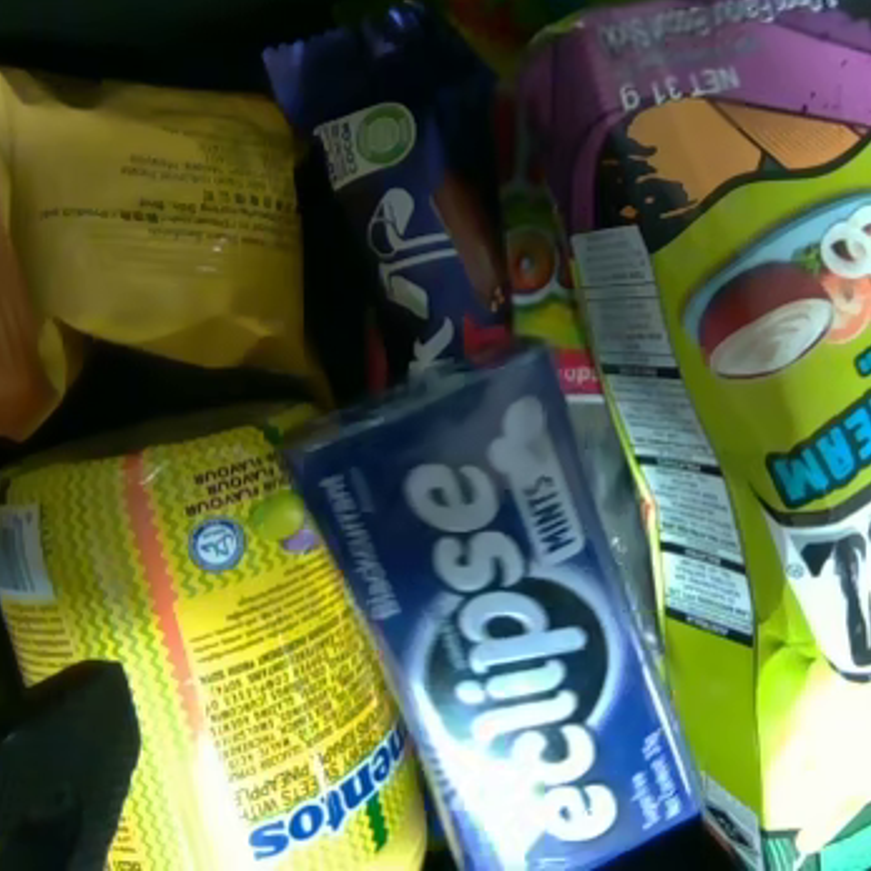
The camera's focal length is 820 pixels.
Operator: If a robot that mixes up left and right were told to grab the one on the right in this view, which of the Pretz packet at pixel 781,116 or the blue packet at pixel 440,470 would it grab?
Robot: the blue packet
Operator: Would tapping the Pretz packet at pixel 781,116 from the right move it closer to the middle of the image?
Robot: yes
